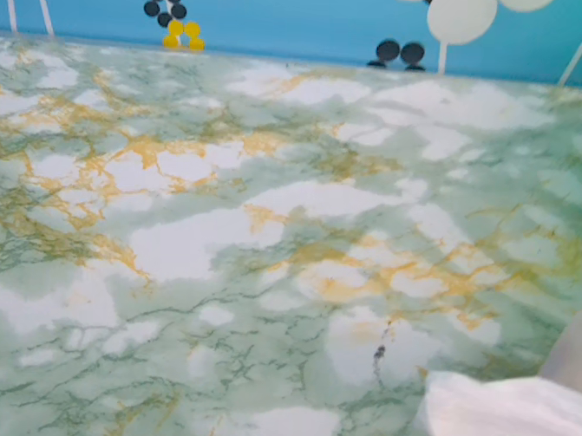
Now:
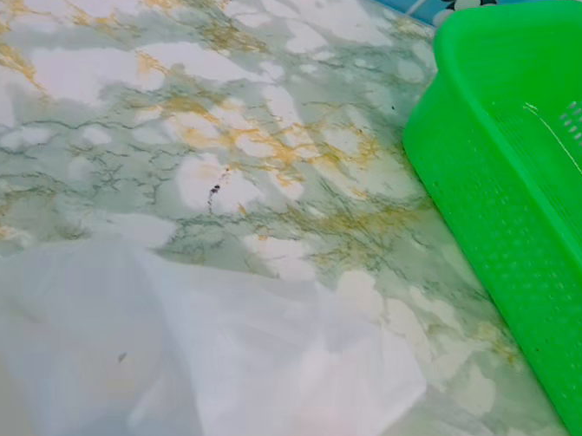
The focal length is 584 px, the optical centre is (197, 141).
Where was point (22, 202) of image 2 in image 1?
[137, 421]
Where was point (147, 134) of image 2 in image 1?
[277, 299]
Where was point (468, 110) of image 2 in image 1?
out of view
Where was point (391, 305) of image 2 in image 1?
out of view
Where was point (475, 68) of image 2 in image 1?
out of view
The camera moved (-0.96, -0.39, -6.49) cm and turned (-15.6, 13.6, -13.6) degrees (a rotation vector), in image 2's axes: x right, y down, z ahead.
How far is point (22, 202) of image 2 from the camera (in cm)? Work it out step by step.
Same point in image 1: (137, 421)
Lens distortion: small, but non-square pixels can throw off triangulation
Estimated depth ≈ 33.4 cm
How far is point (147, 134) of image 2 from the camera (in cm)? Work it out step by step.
Same point in image 1: (277, 299)
Lens distortion: small, but non-square pixels can throw off triangulation
Estimated depth ≈ 39.1 cm
